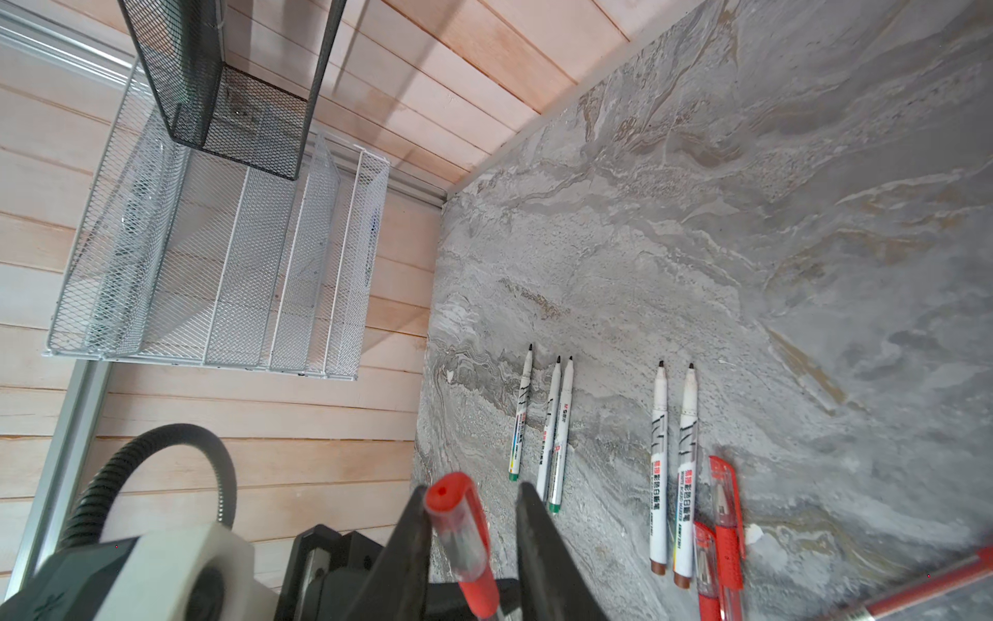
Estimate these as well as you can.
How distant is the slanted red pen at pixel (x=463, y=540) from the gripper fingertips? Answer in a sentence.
From the end effector fingertips to the slanted red pen at pixel (x=463, y=540) it is 2.1 cm.
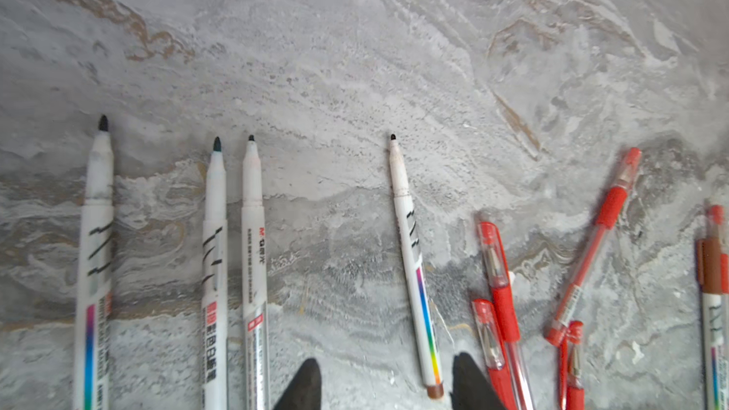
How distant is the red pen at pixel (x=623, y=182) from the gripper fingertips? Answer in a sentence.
From the end effector fingertips to the red pen at pixel (x=623, y=182) it is 21.9 cm.
